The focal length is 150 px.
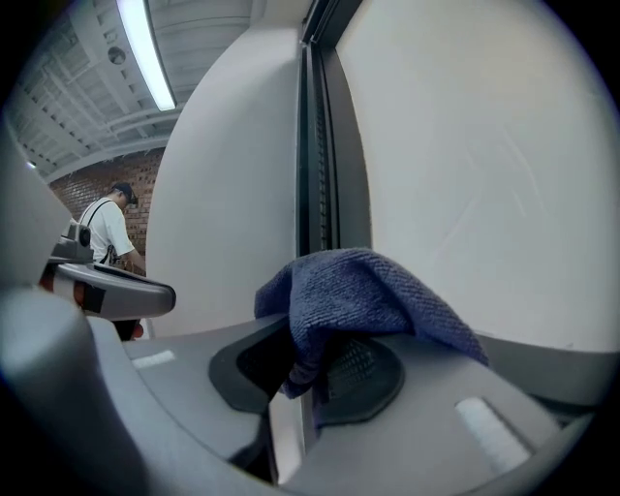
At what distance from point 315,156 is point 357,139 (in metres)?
0.10

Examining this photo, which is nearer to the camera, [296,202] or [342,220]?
[342,220]

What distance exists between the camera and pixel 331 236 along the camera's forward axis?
20.4 centimetres

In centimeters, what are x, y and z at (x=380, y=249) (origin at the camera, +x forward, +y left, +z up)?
(19.7, -9.9, -0.6)

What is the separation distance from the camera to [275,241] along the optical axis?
27.3 centimetres

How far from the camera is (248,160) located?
0.867ft

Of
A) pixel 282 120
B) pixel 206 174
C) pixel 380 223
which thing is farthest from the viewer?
pixel 282 120

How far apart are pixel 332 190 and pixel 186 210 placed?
264mm

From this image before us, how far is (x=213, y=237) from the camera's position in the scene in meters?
0.23

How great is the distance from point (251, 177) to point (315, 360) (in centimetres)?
30.4

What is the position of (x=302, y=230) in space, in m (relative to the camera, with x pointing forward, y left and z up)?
(0.250, 0.013, 0.026)

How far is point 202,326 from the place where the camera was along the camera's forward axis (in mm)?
210

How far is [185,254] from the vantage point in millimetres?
216

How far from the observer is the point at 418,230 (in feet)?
0.46

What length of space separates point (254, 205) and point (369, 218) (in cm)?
20.9

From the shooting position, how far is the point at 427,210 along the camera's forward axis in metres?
0.13

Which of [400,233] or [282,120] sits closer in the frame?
[400,233]
